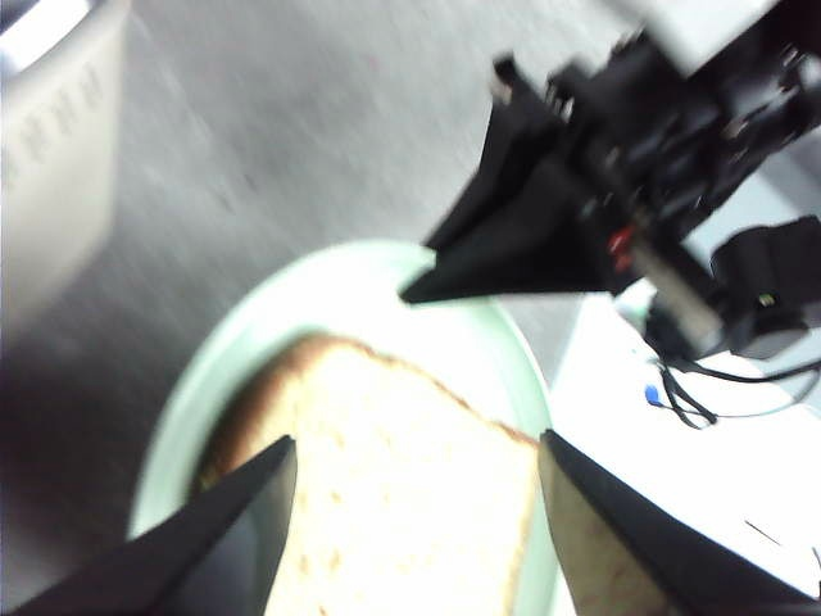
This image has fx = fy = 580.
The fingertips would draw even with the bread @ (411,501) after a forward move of 6 centimeters.
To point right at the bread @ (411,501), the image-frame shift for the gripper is down.
